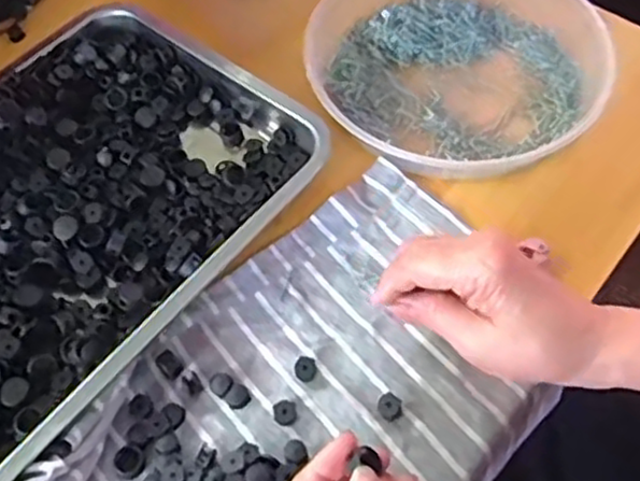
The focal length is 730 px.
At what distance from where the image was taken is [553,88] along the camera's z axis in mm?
559

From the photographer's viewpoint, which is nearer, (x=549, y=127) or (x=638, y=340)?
(x=638, y=340)

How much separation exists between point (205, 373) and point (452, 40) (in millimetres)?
325

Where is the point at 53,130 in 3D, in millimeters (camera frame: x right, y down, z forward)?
(-202, -85, 545)

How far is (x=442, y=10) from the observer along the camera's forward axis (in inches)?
23.23

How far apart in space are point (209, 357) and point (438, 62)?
0.963ft

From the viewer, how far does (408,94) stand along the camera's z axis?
56.2cm

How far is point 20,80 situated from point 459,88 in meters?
0.339

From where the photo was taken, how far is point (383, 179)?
1.709 ft

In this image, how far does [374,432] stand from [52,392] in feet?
0.637

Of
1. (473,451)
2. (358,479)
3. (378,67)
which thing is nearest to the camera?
(358,479)

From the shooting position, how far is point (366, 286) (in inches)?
19.27

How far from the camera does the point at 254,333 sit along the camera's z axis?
1.574ft

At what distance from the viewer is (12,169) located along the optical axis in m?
0.517

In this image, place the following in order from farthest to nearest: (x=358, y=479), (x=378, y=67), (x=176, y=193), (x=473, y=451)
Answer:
(x=378, y=67) → (x=176, y=193) → (x=473, y=451) → (x=358, y=479)

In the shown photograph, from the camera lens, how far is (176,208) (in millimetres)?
515

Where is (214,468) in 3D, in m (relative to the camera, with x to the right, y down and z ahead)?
(-0.060, 0.126, 0.430)

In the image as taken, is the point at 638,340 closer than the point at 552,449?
Yes

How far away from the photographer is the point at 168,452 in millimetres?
439

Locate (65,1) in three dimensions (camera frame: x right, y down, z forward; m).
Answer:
(-0.231, -0.218, 0.639)

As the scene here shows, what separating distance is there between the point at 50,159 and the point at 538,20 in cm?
39.8

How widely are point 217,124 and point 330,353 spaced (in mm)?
206

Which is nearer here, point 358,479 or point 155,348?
point 358,479
